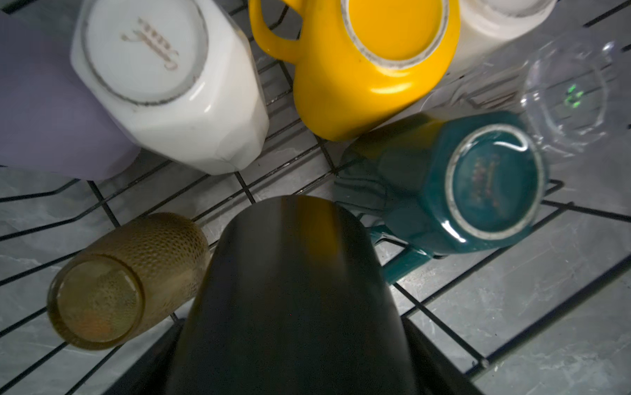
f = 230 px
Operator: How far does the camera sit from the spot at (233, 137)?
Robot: Approx. 123 mm.
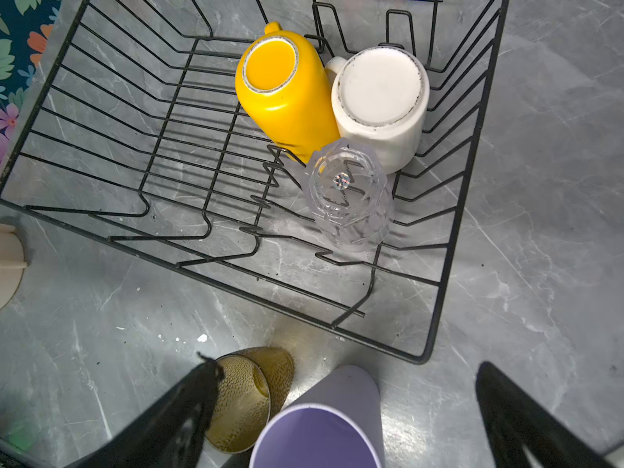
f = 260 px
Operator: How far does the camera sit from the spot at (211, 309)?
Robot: Approx. 351 mm.
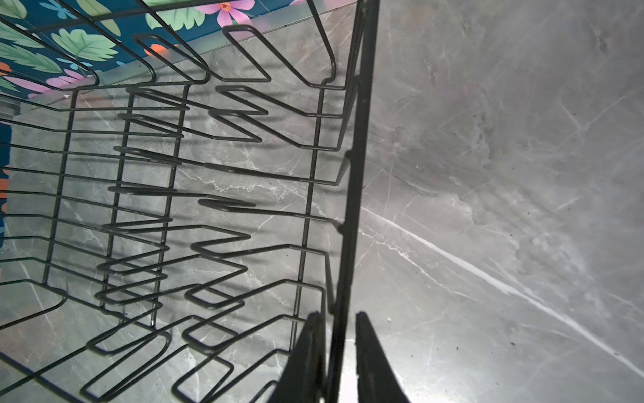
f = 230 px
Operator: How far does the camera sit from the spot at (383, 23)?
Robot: Approx. 195 mm.
